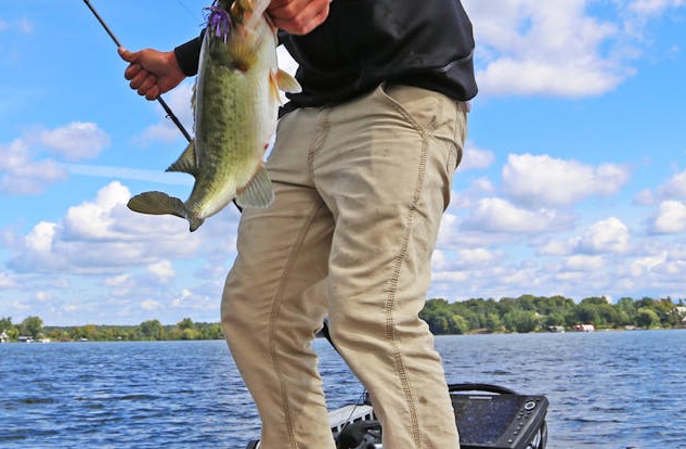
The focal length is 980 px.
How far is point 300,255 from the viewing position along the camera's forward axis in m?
3.37

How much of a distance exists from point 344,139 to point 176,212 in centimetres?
75

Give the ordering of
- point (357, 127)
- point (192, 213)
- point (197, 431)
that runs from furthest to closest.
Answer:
point (197, 431)
point (357, 127)
point (192, 213)

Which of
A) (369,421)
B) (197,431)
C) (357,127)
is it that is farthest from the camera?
(197,431)

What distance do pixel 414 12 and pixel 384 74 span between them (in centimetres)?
22

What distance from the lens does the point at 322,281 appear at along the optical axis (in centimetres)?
342

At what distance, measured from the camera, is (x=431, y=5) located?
3.16m

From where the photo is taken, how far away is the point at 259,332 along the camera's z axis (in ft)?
11.1

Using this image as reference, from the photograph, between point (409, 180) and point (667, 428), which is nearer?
point (409, 180)

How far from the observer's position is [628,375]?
41.7m

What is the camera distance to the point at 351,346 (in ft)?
9.83

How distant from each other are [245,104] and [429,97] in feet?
2.65

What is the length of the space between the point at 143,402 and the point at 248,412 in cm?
574

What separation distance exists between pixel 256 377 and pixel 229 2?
1485 millimetres

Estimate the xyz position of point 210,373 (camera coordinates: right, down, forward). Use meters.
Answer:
(-6.72, 7.51, 49.28)

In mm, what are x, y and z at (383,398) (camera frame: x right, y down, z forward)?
(112, 516, 2977)

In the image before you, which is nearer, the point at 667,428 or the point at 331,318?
the point at 331,318

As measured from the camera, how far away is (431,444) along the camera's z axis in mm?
3007

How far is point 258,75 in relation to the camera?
252 cm

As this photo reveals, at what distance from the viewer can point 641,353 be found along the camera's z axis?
76.0 metres

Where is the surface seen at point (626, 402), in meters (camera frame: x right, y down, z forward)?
(7.16, 4.53, 26.50)

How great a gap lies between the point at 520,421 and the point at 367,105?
343cm

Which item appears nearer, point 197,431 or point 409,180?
point 409,180
